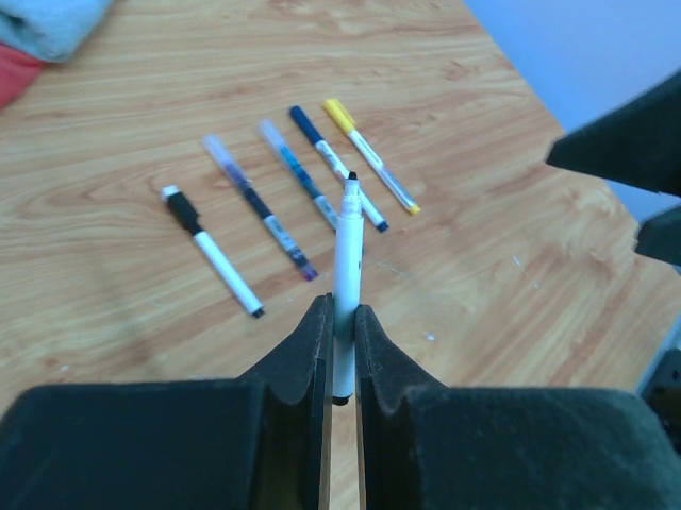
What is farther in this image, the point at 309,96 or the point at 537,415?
the point at 309,96

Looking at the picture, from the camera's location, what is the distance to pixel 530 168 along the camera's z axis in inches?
21.06

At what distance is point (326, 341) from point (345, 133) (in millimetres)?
331

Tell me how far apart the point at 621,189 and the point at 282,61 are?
54.7 cm

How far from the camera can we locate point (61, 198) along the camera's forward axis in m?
0.263

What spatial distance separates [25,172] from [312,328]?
0.837ft

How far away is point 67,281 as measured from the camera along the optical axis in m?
0.245

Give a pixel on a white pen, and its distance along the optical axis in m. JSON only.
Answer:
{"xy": [347, 266], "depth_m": 0.138}

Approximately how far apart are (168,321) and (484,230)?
0.320m

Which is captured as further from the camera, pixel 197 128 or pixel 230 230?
pixel 197 128

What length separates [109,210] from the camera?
27.4cm

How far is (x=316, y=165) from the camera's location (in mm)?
373

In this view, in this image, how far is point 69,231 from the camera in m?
0.257

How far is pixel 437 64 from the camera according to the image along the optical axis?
21.57 inches

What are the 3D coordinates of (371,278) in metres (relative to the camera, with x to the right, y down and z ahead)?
(0.020, 0.017, 0.344)

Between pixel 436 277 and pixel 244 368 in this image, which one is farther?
pixel 436 277

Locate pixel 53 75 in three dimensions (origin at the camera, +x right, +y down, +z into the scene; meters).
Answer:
(-0.213, -0.133, 0.298)

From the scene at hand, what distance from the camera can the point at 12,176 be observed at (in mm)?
256
